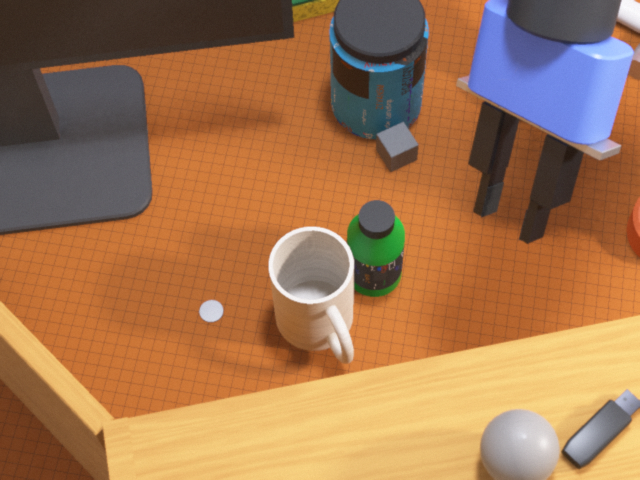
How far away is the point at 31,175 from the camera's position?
1139mm

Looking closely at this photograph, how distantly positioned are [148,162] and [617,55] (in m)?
0.536

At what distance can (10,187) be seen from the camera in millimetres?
1133

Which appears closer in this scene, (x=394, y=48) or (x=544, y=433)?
(x=544, y=433)

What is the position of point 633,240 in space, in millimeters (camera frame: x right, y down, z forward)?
(280, 0, 1089)

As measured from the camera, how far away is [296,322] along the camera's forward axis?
3.329 feet

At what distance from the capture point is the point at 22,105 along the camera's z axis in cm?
109.9

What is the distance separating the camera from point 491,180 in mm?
828

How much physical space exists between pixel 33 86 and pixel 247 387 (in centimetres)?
32.5

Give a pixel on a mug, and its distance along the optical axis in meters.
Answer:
[314,277], 1.084 meters

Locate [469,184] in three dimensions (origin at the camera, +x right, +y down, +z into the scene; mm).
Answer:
(139, -52, 1136)

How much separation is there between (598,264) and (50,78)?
55.1cm

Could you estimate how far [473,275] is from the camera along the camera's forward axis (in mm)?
1094

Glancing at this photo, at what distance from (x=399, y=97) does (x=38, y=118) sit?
33.2cm

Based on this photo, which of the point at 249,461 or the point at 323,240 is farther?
the point at 323,240

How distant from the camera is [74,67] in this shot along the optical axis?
1205 millimetres

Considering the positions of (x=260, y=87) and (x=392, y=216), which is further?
(x=260, y=87)

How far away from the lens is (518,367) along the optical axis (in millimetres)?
708

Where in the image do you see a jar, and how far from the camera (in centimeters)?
(377, 64), 105.2 centimeters
